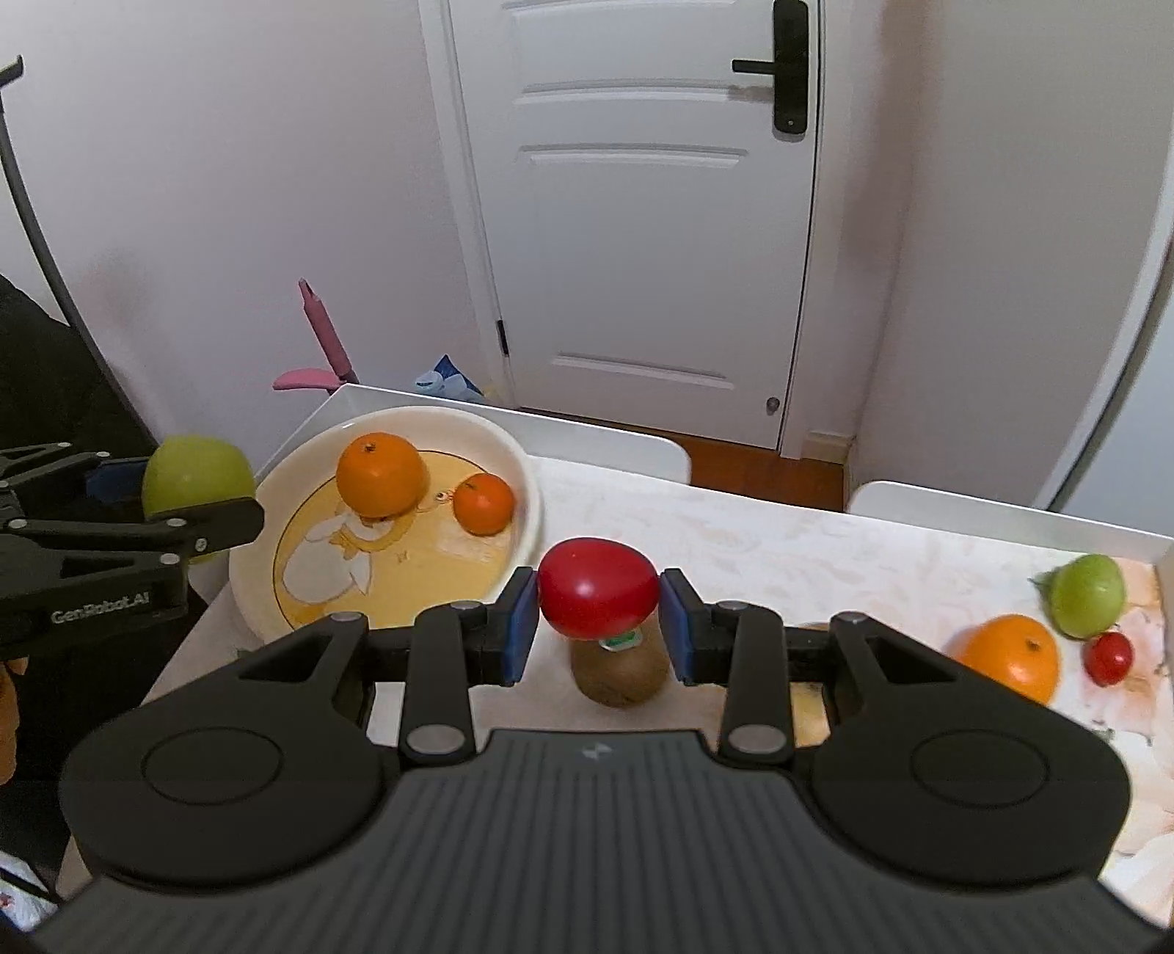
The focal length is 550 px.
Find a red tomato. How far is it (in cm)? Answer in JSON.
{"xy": [596, 588], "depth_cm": 12.8}
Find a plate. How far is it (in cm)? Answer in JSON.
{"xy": [315, 561], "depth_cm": 31.7}
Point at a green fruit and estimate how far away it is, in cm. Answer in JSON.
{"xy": [193, 468], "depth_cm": 16.4}
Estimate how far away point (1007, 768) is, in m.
0.041
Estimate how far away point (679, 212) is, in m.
1.078
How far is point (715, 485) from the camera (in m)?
1.377
